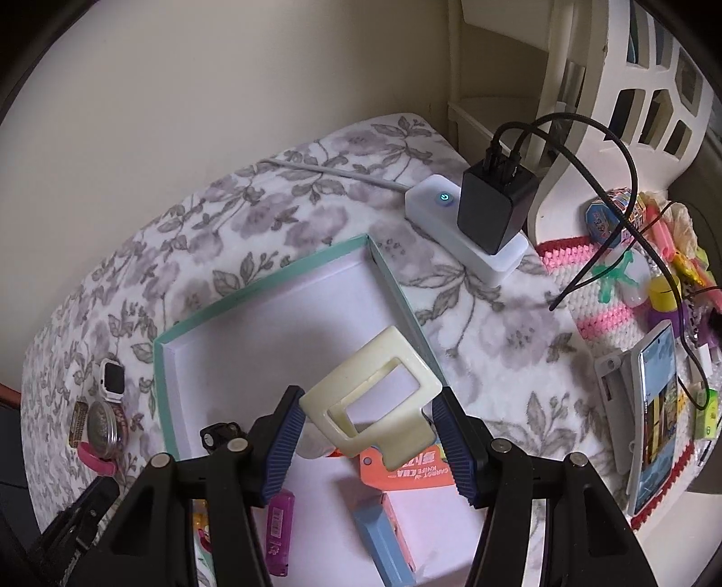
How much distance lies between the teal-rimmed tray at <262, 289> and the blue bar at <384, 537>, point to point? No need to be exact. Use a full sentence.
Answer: A string stretched from the teal-rimmed tray at <262, 289> to the blue bar at <384, 537> would measure 210mm.
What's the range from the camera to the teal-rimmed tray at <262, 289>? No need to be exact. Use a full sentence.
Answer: The teal-rimmed tray at <262, 289> lies at roughly 229mm from the camera.
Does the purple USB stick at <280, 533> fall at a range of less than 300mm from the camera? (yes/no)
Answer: Yes.
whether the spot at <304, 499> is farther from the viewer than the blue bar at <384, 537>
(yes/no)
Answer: Yes.
